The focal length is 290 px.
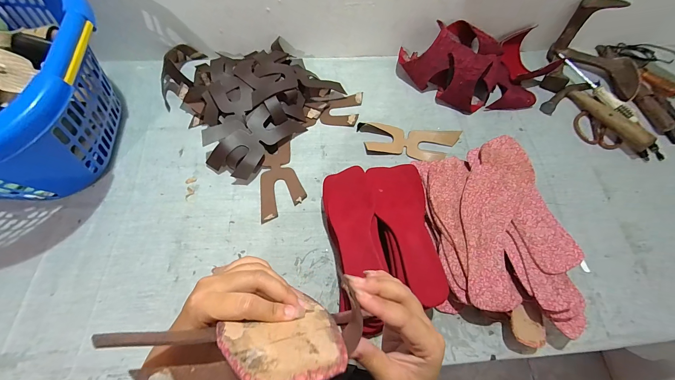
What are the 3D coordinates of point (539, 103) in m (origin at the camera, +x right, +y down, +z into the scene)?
(0.473, -0.203, 0.673)

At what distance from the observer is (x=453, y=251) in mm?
474

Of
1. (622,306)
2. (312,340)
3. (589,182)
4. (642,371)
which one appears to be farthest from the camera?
(642,371)

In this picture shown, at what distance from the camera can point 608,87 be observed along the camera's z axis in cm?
66.9

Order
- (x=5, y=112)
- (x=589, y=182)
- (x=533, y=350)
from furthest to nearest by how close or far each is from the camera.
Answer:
(x=589, y=182) → (x=533, y=350) → (x=5, y=112)

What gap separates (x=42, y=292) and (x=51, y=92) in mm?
318

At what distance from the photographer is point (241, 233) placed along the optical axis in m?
0.519

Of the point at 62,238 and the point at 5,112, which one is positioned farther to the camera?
the point at 62,238

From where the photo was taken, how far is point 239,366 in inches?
6.18

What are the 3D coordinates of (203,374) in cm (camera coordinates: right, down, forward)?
(-7.0, 9.7, 15.1)

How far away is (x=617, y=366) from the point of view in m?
1.026

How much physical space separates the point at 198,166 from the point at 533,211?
0.610 meters

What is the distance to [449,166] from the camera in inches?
20.83

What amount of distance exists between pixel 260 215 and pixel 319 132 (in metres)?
0.220

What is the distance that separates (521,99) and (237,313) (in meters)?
0.715

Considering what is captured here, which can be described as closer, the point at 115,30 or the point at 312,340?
the point at 312,340

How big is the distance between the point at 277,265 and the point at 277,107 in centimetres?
31.1

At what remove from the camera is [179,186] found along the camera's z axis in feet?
1.799

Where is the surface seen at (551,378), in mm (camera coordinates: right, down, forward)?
(805, 710, 1081)

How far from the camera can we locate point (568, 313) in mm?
419

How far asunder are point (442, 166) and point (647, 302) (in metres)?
0.410

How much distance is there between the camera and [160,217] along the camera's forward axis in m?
0.522

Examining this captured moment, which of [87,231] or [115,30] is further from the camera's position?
[115,30]
